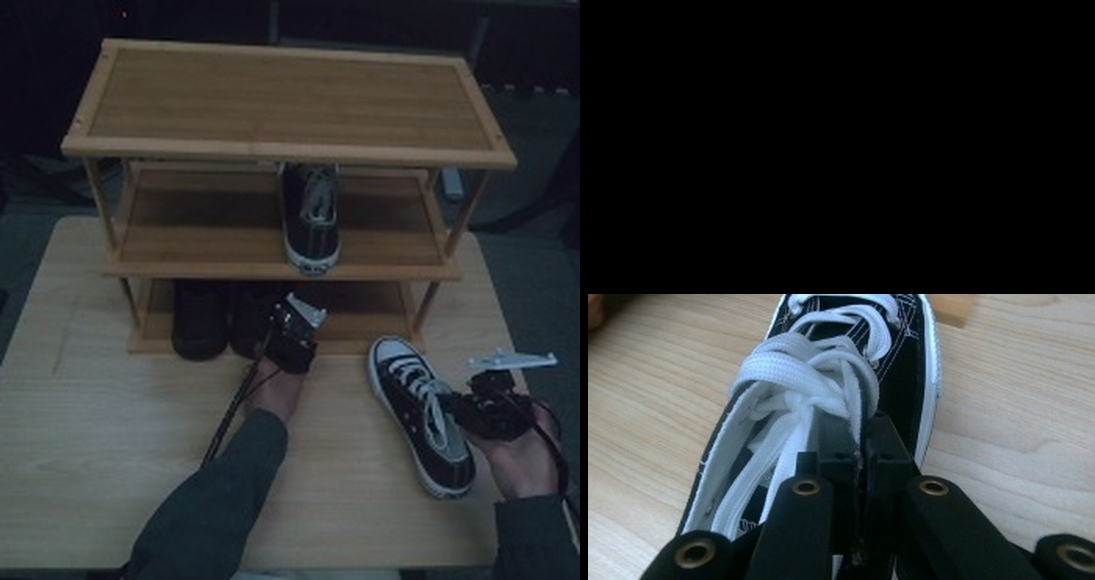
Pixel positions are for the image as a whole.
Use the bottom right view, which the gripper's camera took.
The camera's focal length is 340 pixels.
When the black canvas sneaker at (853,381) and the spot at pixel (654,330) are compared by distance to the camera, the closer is the black canvas sneaker at (853,381).
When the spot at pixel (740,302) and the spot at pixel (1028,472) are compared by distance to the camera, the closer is the spot at pixel (1028,472).
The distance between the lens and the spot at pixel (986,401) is 0.198 m.
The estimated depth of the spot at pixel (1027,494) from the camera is 0.180 m.
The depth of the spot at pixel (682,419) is 0.200 m.
